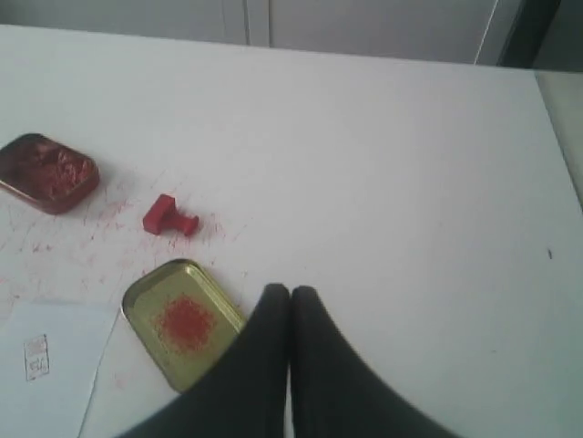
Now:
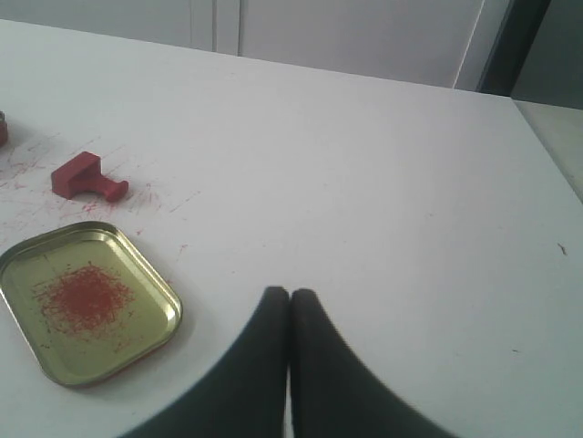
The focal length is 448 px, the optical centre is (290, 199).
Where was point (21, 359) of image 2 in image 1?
[153, 372]
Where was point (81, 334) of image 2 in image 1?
[187, 352]
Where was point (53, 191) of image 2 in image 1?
[144, 229]
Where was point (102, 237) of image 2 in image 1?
[188, 270]
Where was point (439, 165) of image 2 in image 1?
[454, 168]
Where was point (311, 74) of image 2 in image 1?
[340, 64]
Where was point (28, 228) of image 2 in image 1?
[134, 265]
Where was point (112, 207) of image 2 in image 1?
[189, 240]
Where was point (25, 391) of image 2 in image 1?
[160, 395]
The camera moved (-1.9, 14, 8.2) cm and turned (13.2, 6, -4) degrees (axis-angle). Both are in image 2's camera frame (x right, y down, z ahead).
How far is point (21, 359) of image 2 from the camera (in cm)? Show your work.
Same point in image 1: (153, 372)
Lens distortion: small
Corrected for the turn = (153, 372) rotated by (-13.2, -6, 4) degrees = (60, 502)
Parallax in y = 502 − 359 = 143 px
Pixels from centre = 502 − 199 = 303 px
Depth = (focal length × move down − pixels from centre × move ahead) ÷ parallax = (448 × 14 − 303 × 8.2) ÷ 143 = (6272 − 2484.6) ÷ 143 = 3787.4 ÷ 143 = 26.5 cm
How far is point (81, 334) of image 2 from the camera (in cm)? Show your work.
Same point in image 1: (187, 352)
Lens distortion: small
Corrected for the turn = (187, 352) rotated by (-13.2, -6, 4) degrees = (104, 477)
Parallax in y = 477 − 334 = 143 px
Pixels from centre = 477 − 199 = 278 px
Depth = (focal length × move down − pixels from centre × move ahead) ÷ parallax = (448 × 14 − 278 × 8.2) ÷ 143 = (6272 − 2279.6) ÷ 143 = 3992.4 ÷ 143 = 27.9 cm
